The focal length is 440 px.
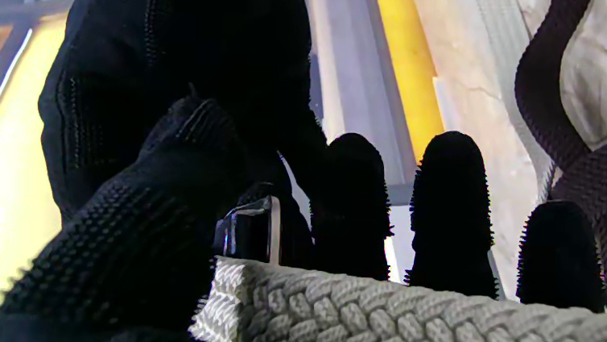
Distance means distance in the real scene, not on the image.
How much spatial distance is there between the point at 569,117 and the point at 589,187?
0.073 meters

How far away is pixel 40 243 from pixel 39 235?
11 millimetres

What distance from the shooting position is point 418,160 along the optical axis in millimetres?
575

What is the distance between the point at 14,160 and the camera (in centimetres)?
59.7

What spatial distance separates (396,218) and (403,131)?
135mm

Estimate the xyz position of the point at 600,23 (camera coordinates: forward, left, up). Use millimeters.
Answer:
(238, -168, 83)

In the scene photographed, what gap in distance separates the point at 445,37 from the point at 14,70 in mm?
630

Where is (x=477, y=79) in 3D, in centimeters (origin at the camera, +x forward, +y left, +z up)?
(47.1, -19.1, 9.9)

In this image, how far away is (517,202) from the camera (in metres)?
0.407

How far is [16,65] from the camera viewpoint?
2.312ft

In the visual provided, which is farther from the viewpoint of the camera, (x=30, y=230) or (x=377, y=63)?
(x=377, y=63)

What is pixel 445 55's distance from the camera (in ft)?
1.939

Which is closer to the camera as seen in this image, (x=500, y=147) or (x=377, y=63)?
(x=500, y=147)

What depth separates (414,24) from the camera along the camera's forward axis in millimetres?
696

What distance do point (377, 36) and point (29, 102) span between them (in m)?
0.514

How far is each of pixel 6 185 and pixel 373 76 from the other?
1.643 ft

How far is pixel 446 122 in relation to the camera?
60.2 centimetres

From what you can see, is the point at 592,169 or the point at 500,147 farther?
the point at 500,147

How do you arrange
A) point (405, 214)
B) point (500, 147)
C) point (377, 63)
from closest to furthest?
point (500, 147) < point (405, 214) < point (377, 63)

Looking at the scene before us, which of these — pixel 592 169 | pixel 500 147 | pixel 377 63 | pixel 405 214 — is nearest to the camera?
pixel 592 169

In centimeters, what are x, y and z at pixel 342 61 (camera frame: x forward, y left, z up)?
(66.2, -6.0, 16.2)

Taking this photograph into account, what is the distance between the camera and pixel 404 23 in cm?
69.9

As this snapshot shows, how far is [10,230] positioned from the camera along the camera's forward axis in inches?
21.25
